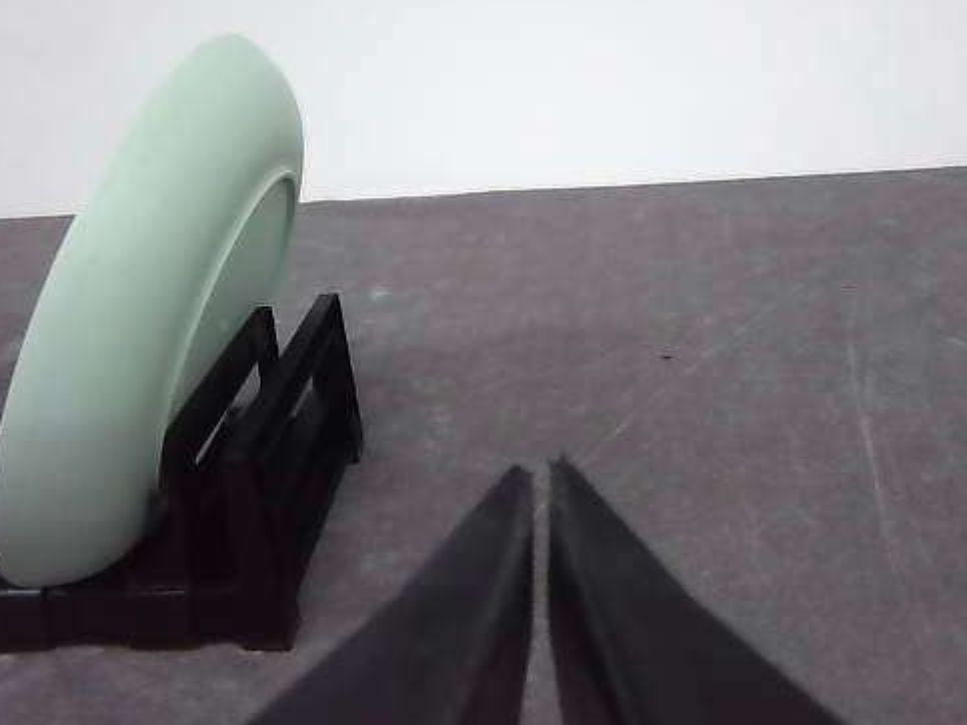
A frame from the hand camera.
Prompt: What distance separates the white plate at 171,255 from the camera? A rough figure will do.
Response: 25 centimetres

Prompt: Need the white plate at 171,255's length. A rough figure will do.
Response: 18 centimetres

